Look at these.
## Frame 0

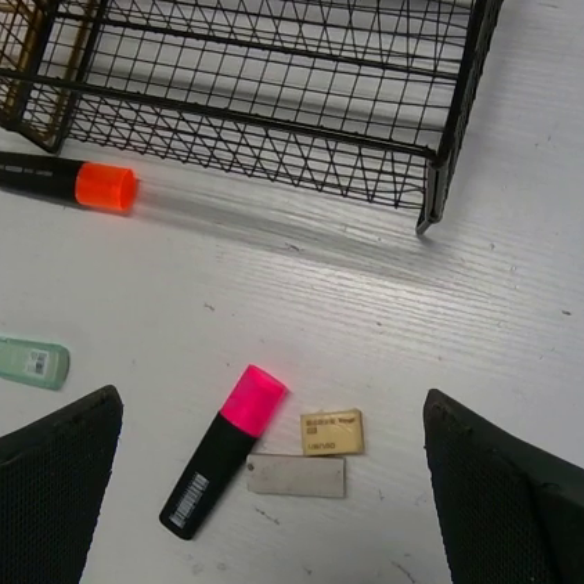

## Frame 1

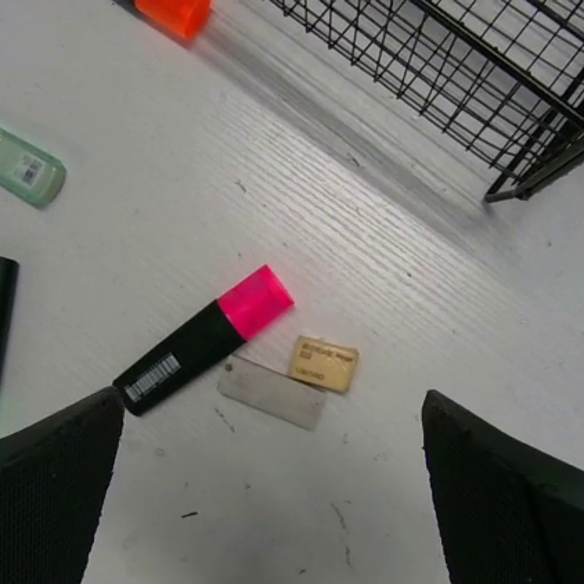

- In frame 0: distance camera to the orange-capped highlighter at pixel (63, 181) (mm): 340
